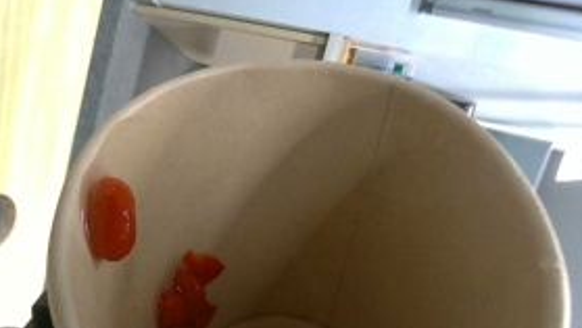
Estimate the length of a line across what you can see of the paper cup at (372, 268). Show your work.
True size ≈ 8.0 cm
Opposite edges: (49, 268), (562, 268)
Size in pixels = 562 − 49 = 513 px
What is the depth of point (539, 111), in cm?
149.8
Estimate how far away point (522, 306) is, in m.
0.075
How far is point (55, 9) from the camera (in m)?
0.382
